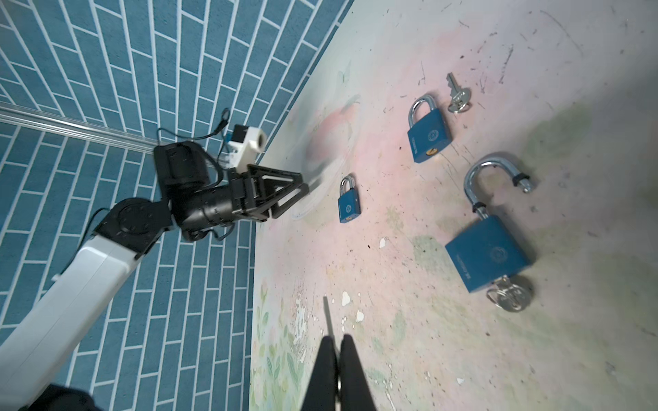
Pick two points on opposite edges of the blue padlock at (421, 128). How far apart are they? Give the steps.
Physical size ≈ 3.7 cm
Edge pixels: (407, 132), (444, 123)
Size in pixels = √((444 − 407)² + (132 − 123)²) = 38 px
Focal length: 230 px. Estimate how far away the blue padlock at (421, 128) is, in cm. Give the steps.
Depth = focal length × physical size / size in pixels = 230 × 3.7 / 38 = 22.4 cm
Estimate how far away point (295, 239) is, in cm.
49.3
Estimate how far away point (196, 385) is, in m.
0.62
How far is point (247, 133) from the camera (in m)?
0.35
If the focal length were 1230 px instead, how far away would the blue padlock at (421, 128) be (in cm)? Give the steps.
Depth = focal length × physical size / size in pixels = 1230 × 3.7 / 38 = 119.8 cm
